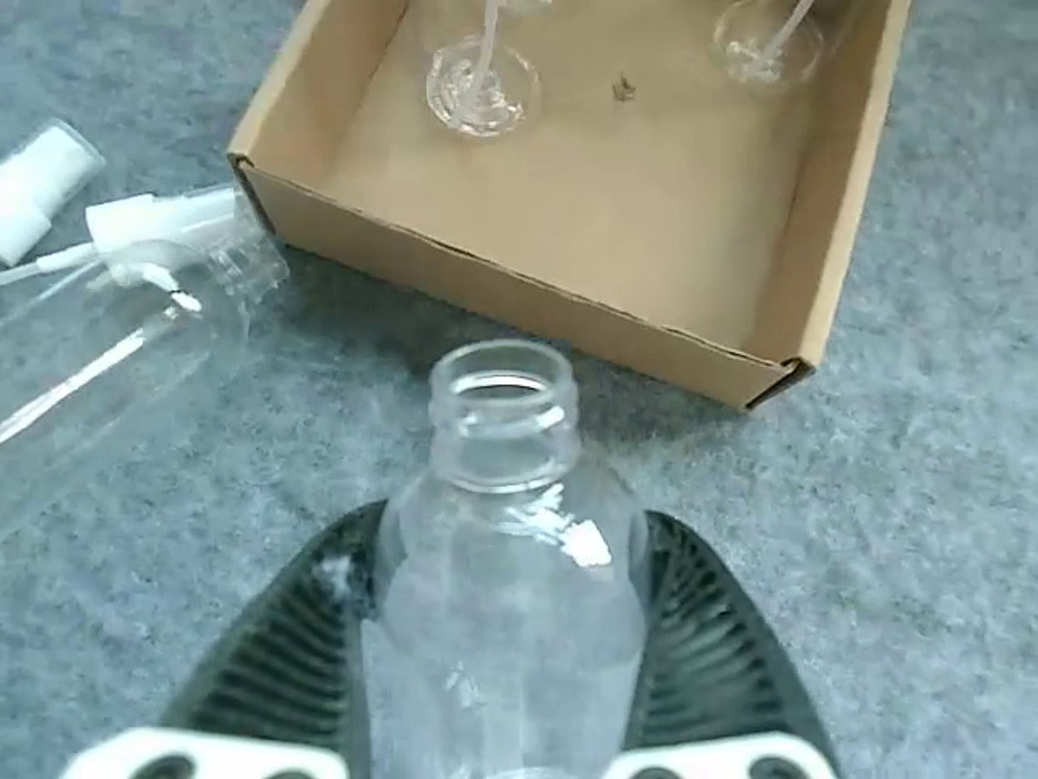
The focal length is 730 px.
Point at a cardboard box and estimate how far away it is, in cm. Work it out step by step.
Position in the image: (487, 279)
Endpoints: (274, 66), (862, 213)
Apparent size = sqrt((862 - 274)^2 + (213 - 66)^2) = 606 px
Actual size ≈ 15.4 cm
Distance = focal length * actual size / apparent size = 730 * 15.4 / 606 = 18.6 cm
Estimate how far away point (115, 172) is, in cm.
22.3
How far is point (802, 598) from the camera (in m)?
0.199
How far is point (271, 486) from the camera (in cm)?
19.8
